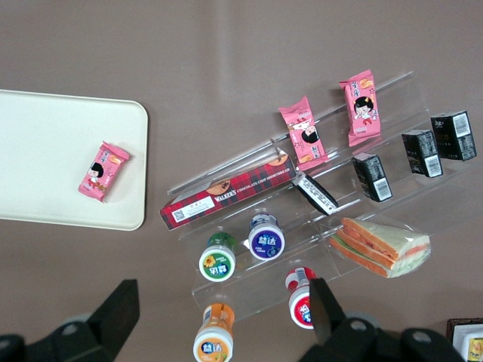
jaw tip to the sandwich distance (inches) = 10.8
